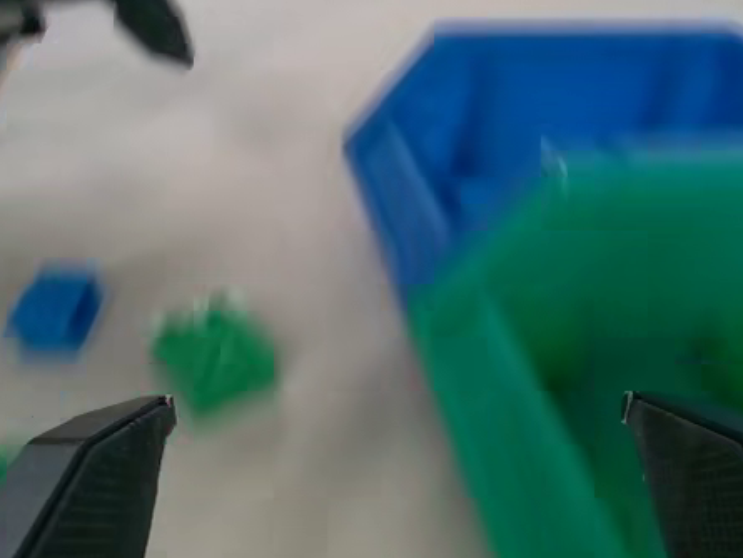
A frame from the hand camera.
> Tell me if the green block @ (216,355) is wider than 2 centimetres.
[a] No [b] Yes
[b] Yes
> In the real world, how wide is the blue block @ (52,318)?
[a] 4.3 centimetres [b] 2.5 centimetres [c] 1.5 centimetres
[b] 2.5 centimetres
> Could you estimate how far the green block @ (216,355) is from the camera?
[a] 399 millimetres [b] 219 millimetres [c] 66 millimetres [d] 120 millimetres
[b] 219 millimetres
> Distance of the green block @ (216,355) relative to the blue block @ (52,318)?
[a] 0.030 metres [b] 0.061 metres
[b] 0.061 metres
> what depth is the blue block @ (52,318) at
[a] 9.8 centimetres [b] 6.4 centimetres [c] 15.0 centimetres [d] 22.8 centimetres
[d] 22.8 centimetres
